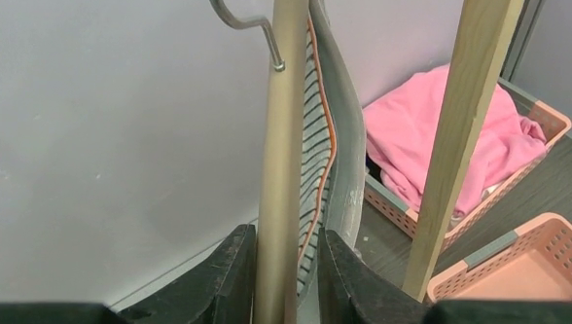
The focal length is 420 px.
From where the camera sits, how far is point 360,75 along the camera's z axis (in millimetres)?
613

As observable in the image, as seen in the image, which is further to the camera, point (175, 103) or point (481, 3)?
point (175, 103)

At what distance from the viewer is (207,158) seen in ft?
1.811

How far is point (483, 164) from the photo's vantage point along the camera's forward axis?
58.3 centimetres

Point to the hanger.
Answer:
[281, 145]

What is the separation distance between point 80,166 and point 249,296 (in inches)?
15.69

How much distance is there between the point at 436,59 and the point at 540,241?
320mm

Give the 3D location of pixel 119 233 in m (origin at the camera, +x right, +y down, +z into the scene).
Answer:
(-0.220, 0.094, 0.550)

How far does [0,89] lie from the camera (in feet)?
1.205

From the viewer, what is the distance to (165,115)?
0.477 metres

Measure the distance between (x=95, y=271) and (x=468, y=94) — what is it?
0.530m

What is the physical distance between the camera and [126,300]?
0.634m

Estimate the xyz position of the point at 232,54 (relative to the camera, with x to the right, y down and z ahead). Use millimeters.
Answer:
(-60, -118, 474)

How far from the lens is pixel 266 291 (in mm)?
127

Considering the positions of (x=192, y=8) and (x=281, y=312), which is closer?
(x=281, y=312)

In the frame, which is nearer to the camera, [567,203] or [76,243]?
[76,243]

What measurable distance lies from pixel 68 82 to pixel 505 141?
56.5cm

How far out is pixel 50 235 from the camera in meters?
0.491
